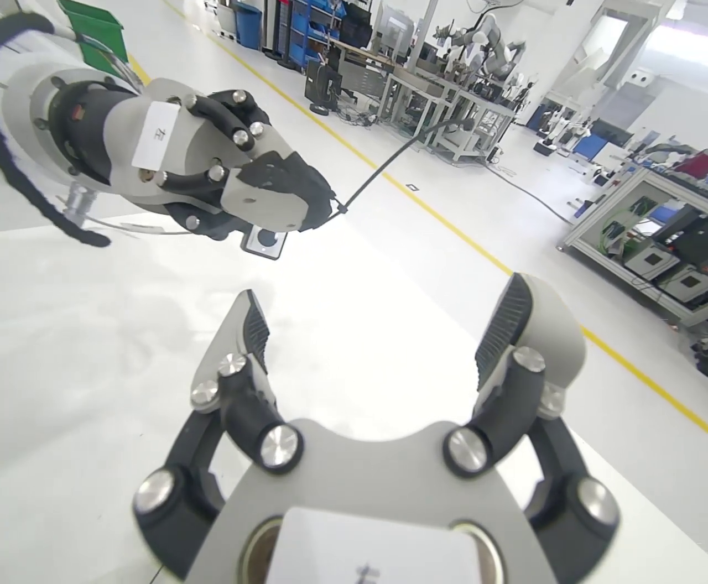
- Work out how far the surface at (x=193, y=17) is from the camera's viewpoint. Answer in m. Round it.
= 4.2
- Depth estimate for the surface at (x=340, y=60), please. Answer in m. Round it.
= 3.3
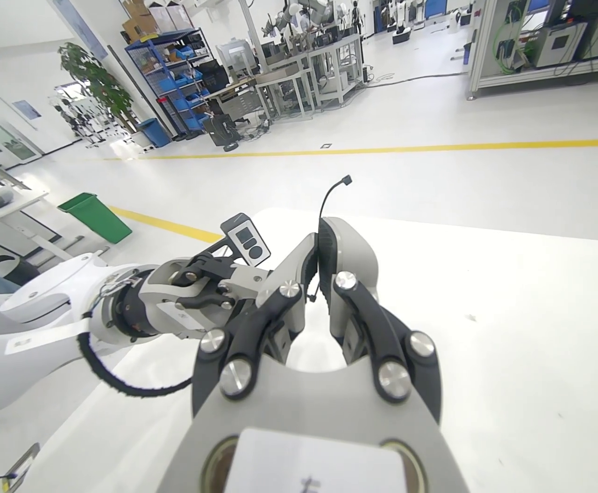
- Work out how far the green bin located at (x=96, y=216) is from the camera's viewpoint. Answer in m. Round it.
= 2.0
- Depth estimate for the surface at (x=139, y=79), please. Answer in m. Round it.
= 4.2
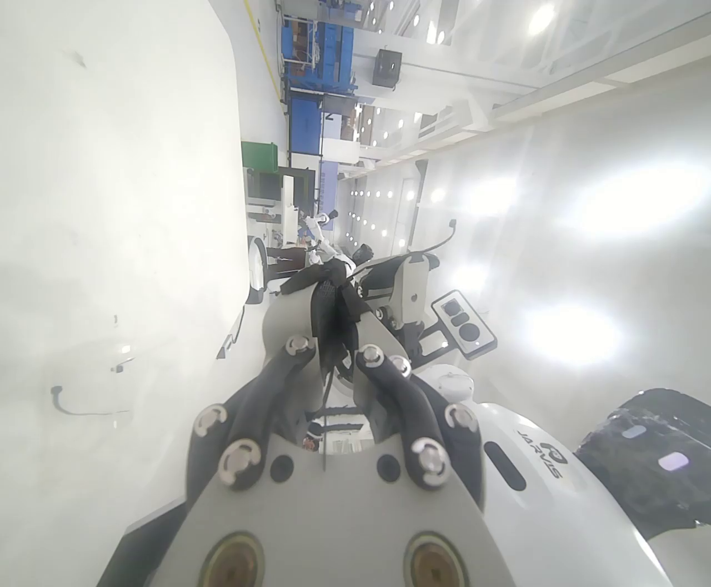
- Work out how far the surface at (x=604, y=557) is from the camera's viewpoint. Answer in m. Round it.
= 0.3
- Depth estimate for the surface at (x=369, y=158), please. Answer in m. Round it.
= 6.2
